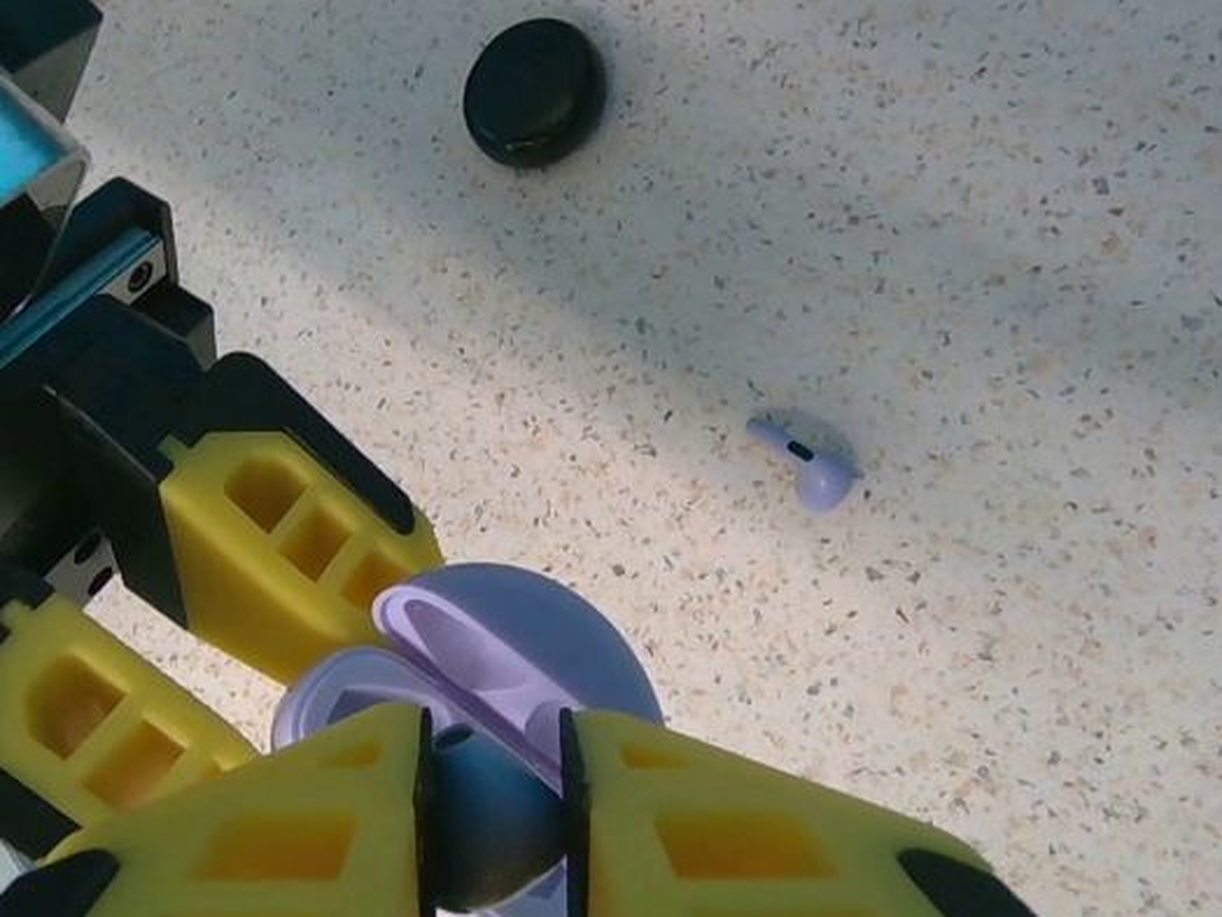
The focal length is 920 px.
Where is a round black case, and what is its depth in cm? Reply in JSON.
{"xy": [535, 92], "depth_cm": 29.2}
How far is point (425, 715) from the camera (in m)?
0.09
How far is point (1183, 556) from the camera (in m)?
0.21
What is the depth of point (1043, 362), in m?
0.23
